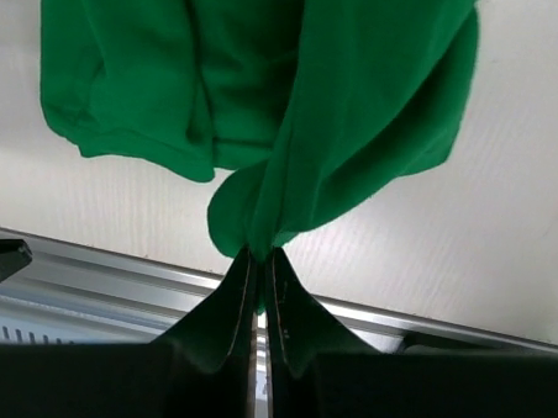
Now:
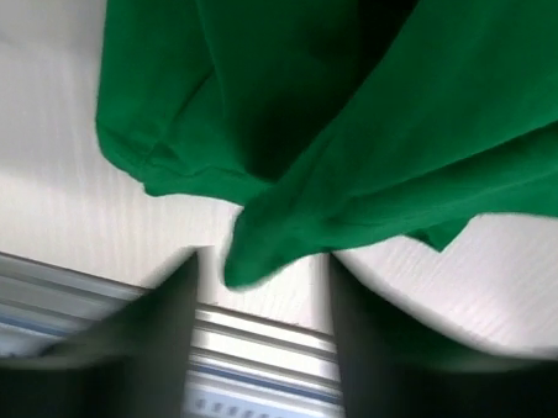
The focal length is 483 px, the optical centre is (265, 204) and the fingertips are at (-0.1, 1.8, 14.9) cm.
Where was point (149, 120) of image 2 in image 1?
[75, 94]
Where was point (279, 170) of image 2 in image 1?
[160, 124]
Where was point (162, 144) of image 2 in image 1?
[83, 111]
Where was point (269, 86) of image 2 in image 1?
[137, 60]
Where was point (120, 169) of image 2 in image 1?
[59, 135]
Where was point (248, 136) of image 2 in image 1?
[130, 94]
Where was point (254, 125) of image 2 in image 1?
[132, 86]
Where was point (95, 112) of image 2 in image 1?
[40, 92]
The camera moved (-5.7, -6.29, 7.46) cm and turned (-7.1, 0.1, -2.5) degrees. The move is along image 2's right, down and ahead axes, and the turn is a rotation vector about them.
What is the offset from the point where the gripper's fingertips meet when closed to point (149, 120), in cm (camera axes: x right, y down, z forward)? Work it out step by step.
Match in image 1: (75, 94)
Lens distortion: small
Corrected for the turn = (75, 94) rotated by (7.1, -0.1, 2.5) degrees = (73, 20)
Shift in y = 20 − 120 = -100 px
Pixels from centre = 20 − 204 = -184 px
Depth = (focal length × move down − pixels from centre × move ahead) ÷ shift = (483 × (-6.29) − (-184) × 7.46) ÷ (-100) = (-3038.07 − (-1372.64)) ÷ (-100) = -1665.43 ÷ (-100) = 16.7 cm
Right of the camera = (x − centre x) × depth ÷ focal length = (149 − 265) × 16.7 ÷ 483 = -4.0 cm
Down from the camera = (y − centre y) × depth ÷ focal length = (120 − 204) × 16.7 ÷ 483 = -2.9 cm
Offset = (right, down, depth) − fingertips = (-4.0, -2.9, 16.7) − (-0.1, 1.8, 14.9) = (-3.9, -4.7, 1.8) cm
Between the fingers? no
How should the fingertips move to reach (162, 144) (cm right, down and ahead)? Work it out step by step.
Match in image 1: (83, 111)
Lens distortion: small
Corrected for the turn = (83, 111) rotated by (7.1, -0.1, 2.5) degrees = (82, 39)
Shift in y = 39 − 144 = -105 px
Pixels from centre = 39 − 204 = -165 px
Depth = (focal length × move down − pixels from centre × move ahead) ÷ shift = (483 × (-6.29) − (-165) × 7.46) ÷ (-105) = (-3038.07 − (-1230.9)) ÷ (-105) = -1807.17 ÷ (-105) = 17.2 cm
Right of the camera = (x − centre x) × depth ÷ focal length = (162 − 265) × 17.2 ÷ 483 = -3.7 cm
Down from the camera = (y − centre y) × depth ÷ focal length = (144 − 204) × 17.2 ÷ 483 = -2.1 cm
Offset = (right, down, depth) − fingertips = (-3.7, -2.1, 17.2) − (-0.1, 1.8, 14.9) = (-3.6, -3.9, 2.3) cm
Between the fingers? no
